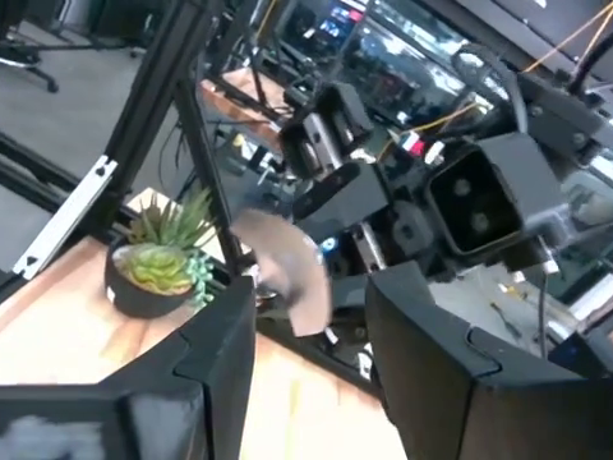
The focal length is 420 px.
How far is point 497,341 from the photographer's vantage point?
0.07m

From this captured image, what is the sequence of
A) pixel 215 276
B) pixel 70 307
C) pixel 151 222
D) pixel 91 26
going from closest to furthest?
1. pixel 70 307
2. pixel 151 222
3. pixel 215 276
4. pixel 91 26

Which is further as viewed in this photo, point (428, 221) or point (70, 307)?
point (70, 307)

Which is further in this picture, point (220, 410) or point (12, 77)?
point (12, 77)

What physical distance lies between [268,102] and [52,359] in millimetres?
1449

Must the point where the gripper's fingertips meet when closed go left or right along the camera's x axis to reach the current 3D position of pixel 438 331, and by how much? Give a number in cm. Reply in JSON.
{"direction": "right", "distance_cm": 2.0}

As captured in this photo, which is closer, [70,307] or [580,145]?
[580,145]

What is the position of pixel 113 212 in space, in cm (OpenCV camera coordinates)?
(-23.0, -2.1, 48.1)

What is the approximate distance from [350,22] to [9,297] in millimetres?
3415

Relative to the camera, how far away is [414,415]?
8.1cm

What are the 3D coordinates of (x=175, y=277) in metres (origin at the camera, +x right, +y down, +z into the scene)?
(-0.134, 0.049, 0.419)

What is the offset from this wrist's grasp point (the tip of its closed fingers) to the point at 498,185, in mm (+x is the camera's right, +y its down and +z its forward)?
(87, -39, 92)

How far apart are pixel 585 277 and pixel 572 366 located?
5.634 feet

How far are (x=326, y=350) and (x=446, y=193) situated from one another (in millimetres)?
395

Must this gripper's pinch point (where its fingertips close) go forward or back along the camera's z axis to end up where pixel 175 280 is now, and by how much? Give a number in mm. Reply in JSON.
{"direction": "forward", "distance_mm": 308}

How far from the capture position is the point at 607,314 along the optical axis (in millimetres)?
3500

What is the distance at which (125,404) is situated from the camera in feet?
0.11

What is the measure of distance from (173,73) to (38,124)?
2230mm

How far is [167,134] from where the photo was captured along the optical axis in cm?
46.2

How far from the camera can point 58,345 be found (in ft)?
1.18

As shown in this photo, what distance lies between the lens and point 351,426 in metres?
0.50

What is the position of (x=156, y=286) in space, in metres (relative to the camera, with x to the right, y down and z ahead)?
(-0.148, 0.056, 0.404)

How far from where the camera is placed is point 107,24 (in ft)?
11.99

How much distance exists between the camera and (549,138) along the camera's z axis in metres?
0.22

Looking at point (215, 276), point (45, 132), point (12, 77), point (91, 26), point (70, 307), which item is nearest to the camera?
point (70, 307)

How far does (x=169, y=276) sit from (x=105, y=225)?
0.14m

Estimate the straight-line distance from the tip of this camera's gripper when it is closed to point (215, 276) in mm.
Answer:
459
